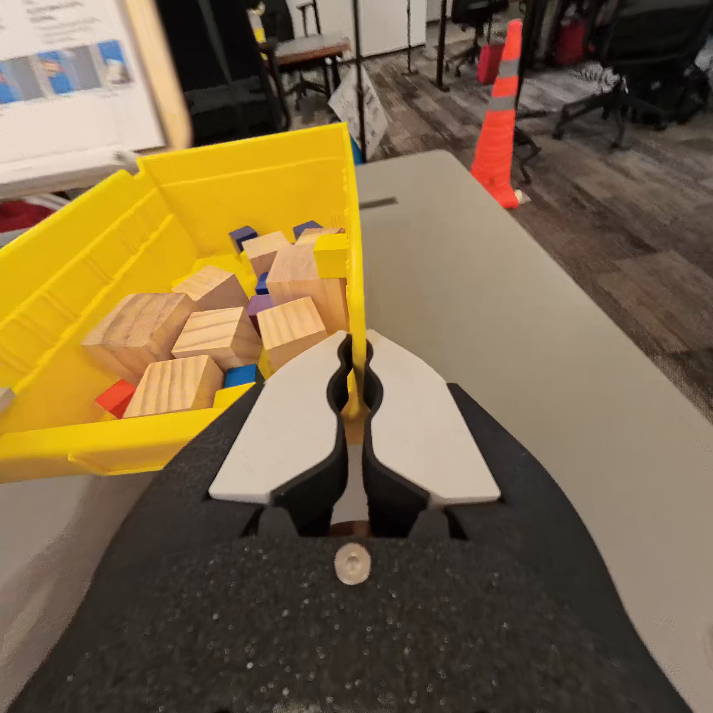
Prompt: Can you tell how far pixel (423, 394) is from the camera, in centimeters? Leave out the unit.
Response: 9.0

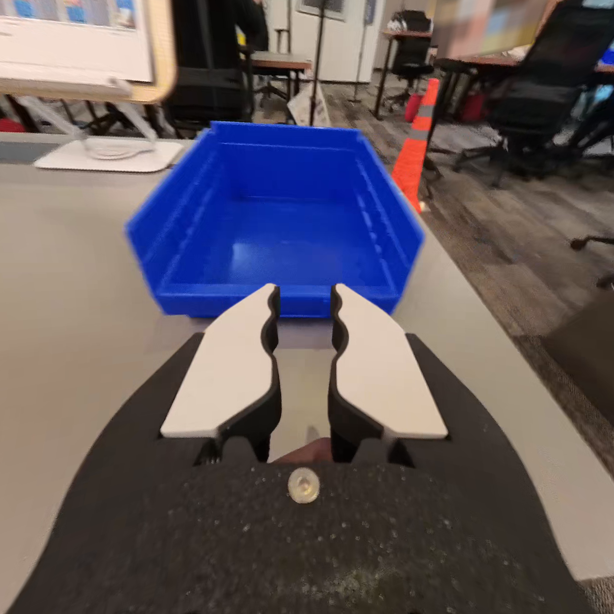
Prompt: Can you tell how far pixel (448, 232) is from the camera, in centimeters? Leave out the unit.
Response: 169.9

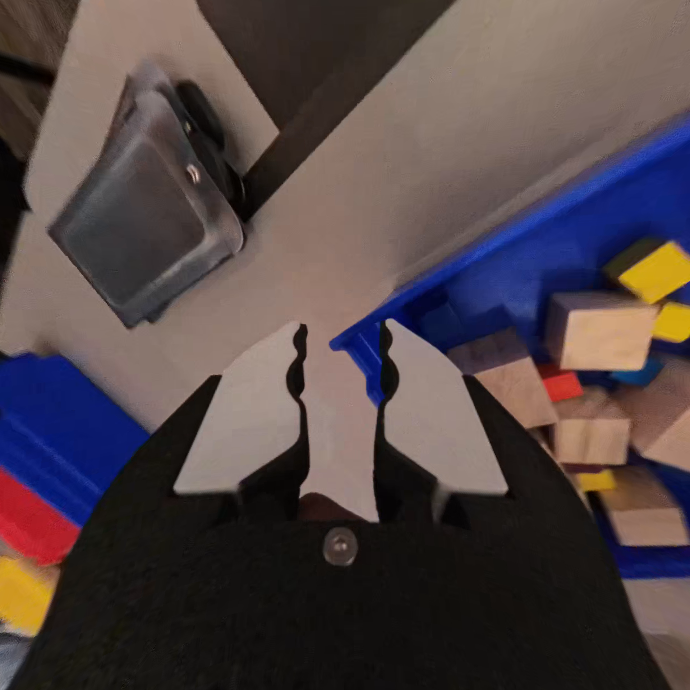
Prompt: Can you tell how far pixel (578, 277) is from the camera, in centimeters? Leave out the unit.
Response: 19.1

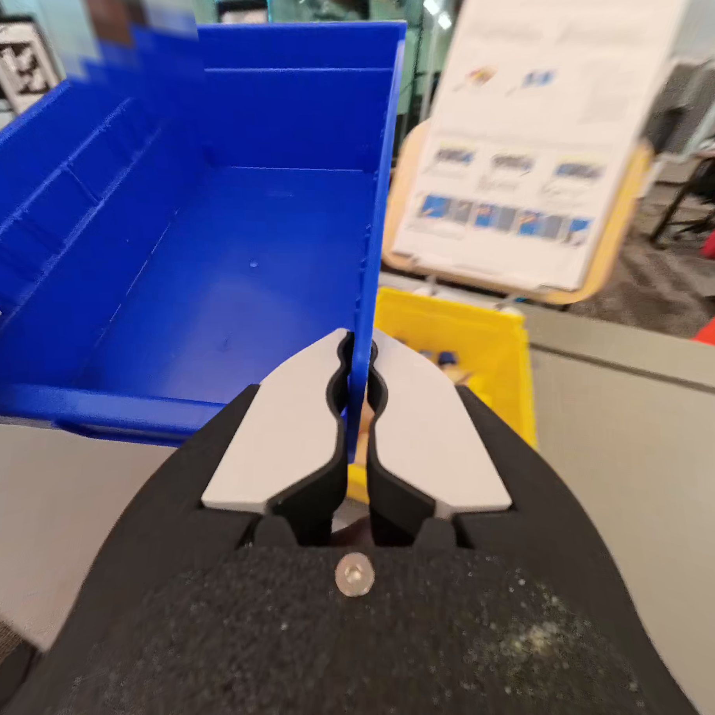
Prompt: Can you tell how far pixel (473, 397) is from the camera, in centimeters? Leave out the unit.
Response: 9.1

